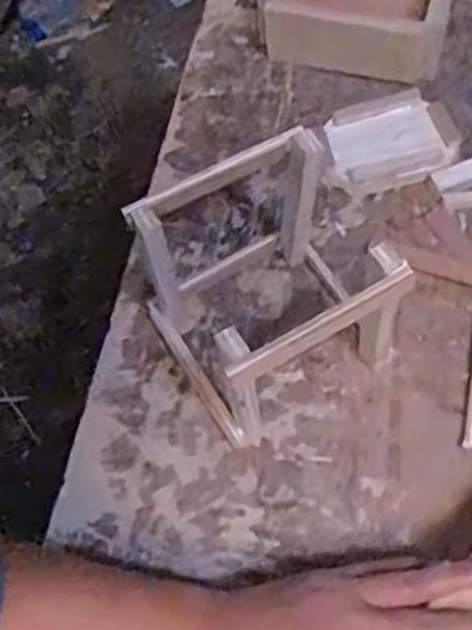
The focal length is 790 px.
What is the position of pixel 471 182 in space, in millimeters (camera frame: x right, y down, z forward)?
(178, -100, 590)

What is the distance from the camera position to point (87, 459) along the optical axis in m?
0.52

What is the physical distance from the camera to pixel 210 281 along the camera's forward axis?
569 mm

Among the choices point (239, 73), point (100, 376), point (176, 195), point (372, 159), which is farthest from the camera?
point (239, 73)

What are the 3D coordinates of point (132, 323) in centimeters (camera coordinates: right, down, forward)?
(-7.3, 0.6, 56.6)

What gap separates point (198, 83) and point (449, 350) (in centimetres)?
30.8

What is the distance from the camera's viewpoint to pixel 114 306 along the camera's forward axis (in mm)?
578

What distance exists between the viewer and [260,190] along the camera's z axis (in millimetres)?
611

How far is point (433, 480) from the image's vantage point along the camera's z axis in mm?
492

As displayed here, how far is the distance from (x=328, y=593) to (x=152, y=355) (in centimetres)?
21.4

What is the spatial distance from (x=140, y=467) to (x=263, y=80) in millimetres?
341

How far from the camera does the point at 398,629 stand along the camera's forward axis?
0.39m

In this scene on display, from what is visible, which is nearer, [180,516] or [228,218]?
[180,516]

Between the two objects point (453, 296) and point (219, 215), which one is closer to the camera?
point (453, 296)

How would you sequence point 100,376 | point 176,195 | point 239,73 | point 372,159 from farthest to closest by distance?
point 239,73 > point 372,159 > point 100,376 > point 176,195

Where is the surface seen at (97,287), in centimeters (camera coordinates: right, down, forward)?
(-9.7, -1.9, 56.5)

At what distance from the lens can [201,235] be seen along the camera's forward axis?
597mm

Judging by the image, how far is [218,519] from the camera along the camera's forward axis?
49.2 centimetres

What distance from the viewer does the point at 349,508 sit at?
19.29 inches

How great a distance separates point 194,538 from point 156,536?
0.080ft

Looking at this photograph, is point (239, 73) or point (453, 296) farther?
point (239, 73)

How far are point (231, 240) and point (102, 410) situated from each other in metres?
0.15

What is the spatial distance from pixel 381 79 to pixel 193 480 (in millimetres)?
358
